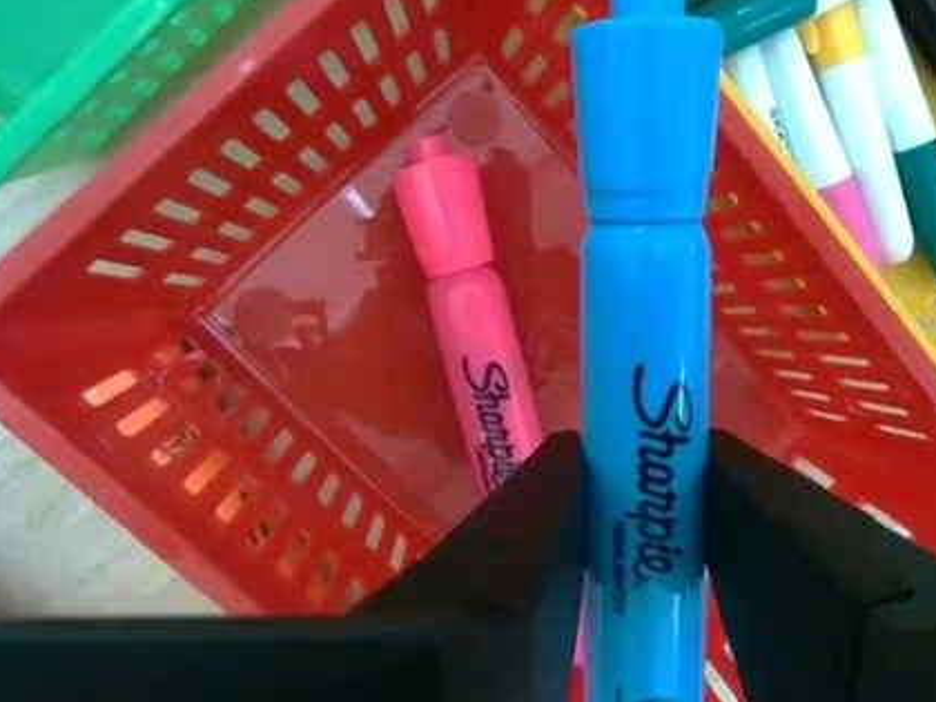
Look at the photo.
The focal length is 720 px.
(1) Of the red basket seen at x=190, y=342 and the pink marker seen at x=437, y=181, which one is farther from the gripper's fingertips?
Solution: The red basket
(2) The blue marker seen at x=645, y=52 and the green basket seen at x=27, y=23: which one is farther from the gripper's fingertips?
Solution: The green basket
